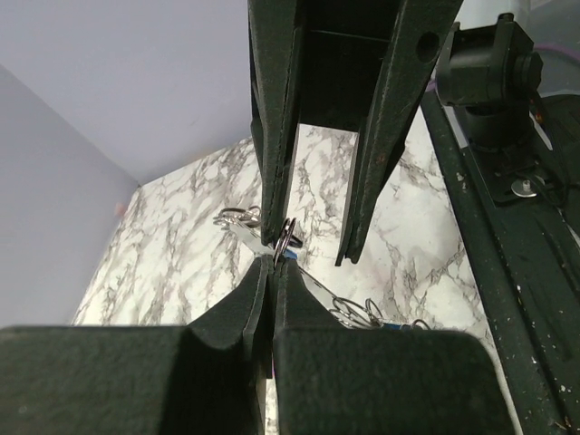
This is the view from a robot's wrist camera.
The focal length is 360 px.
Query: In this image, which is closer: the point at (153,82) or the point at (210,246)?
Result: point at (210,246)
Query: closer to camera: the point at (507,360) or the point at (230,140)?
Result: point at (507,360)
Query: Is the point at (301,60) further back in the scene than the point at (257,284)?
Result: Yes.
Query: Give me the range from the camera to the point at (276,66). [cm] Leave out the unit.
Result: 12.6
